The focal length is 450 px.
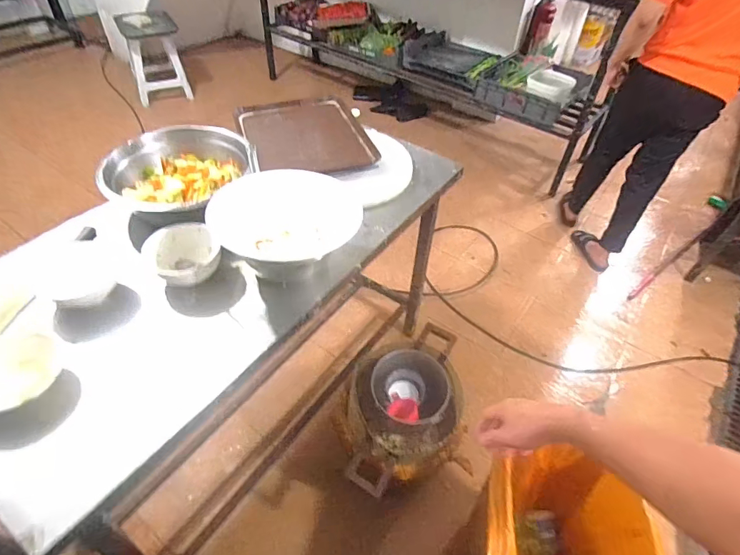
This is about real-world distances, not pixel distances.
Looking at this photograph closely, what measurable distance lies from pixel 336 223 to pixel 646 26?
1.352m

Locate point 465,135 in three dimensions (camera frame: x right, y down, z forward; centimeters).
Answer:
(55.8, -83.2, 260.4)

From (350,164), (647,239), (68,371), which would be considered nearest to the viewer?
(68,371)

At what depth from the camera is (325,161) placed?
1.192 metres

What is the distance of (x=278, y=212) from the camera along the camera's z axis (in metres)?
0.909

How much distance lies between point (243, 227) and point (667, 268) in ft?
6.678

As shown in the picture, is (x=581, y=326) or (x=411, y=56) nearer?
(x=581, y=326)

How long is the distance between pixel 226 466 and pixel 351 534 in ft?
1.494

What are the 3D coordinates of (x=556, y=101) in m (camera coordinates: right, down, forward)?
(0.897, -0.851, 2.146)

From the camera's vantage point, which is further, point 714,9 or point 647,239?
point 647,239

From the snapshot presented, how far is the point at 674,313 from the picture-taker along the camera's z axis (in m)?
1.912

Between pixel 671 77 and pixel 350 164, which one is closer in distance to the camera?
pixel 350 164

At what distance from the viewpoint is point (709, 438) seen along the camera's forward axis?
1534mm

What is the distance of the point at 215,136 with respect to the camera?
42.57 inches

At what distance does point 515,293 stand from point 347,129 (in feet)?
3.502

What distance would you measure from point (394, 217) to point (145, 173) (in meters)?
0.620

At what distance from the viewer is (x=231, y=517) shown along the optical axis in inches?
49.41

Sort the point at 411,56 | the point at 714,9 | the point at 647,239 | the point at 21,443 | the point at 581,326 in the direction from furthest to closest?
the point at 411,56 > the point at 647,239 > the point at 581,326 > the point at 714,9 > the point at 21,443

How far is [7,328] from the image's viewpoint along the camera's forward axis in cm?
77.9

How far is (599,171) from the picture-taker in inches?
79.80

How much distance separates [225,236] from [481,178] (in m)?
1.931

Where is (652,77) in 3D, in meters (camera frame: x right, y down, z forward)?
(1.025, -0.726, 1.614)

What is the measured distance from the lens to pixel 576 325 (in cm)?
193.5
